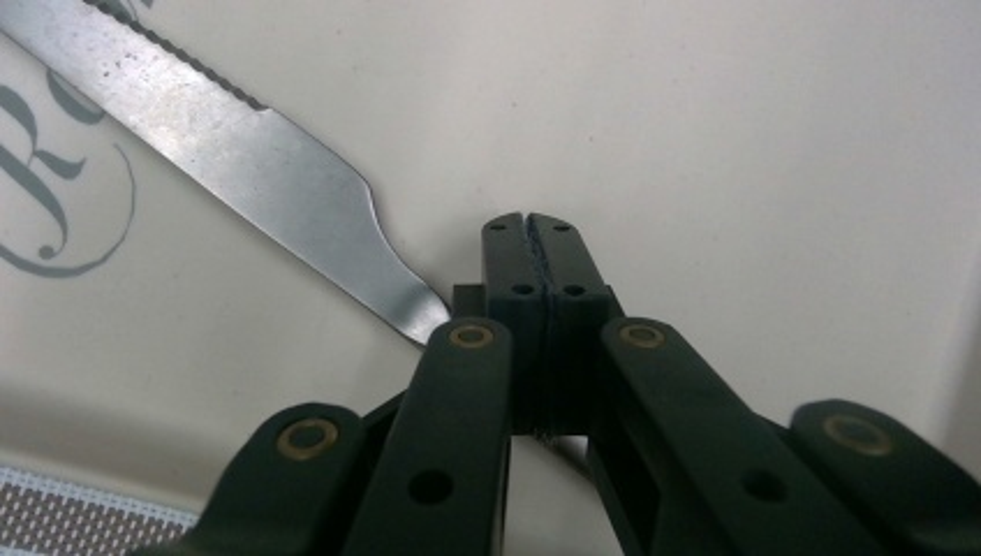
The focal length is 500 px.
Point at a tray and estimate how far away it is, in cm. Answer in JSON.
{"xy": [718, 151], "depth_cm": 12.0}
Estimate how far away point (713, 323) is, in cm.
12.1
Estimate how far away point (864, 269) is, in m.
0.127
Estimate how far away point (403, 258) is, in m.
0.108
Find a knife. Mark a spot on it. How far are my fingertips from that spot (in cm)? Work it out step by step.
Where the fingertips would meet: at (512, 256), depth ≈ 10.8 cm
Knife: at (248, 163), depth ≈ 10.2 cm
Ahead = object depth − fingertip depth = 10.2 − 10.8 = -0.6 cm
Right of the fingertips ≈ -5.4 cm
Down from the fingertips ≈ -1.9 cm
Total distance = √(ahead² + right² + down²) = √((-0.6)² + (-5.4)² + (-1.9)²) = 5.8 cm
